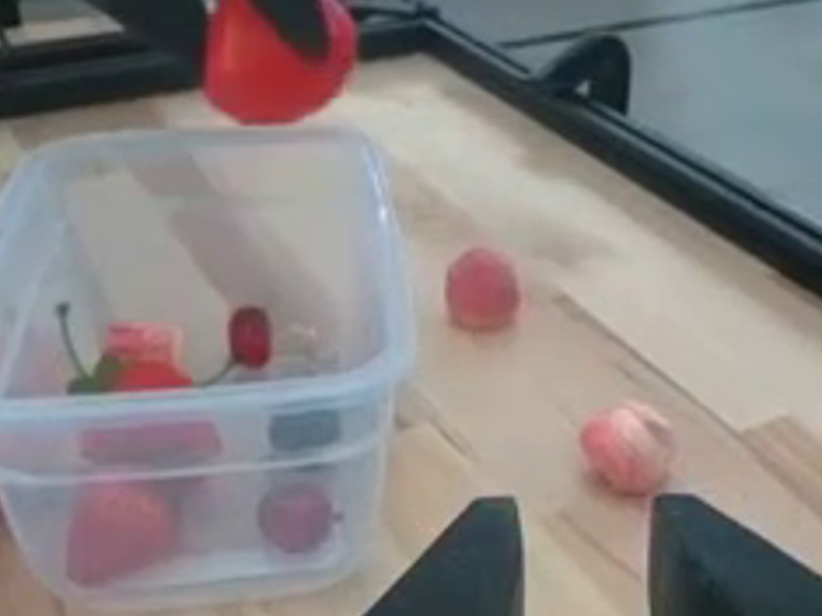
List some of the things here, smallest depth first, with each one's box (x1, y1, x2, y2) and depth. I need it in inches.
- red strawberry: [80, 360, 224, 466]; 11.0 in
- red strawberry: [66, 483, 182, 588]; 11.8 in
- pink peach: [581, 402, 675, 497]; 14.6 in
- red cherry: [227, 308, 273, 371]; 16.7 in

